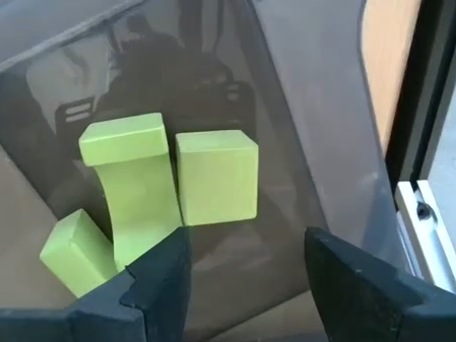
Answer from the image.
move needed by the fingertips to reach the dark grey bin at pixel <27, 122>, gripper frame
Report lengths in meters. left by 0.088, up by 0.034, forward by 0.040
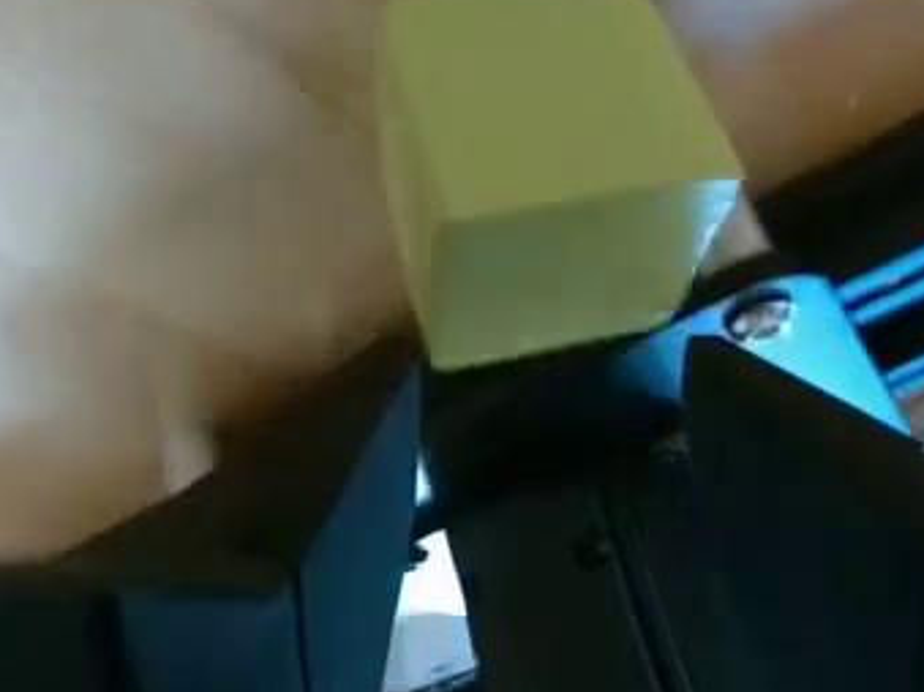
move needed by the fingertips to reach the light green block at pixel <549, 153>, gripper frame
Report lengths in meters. left by 0.003, up by 0.034, back by 0.016
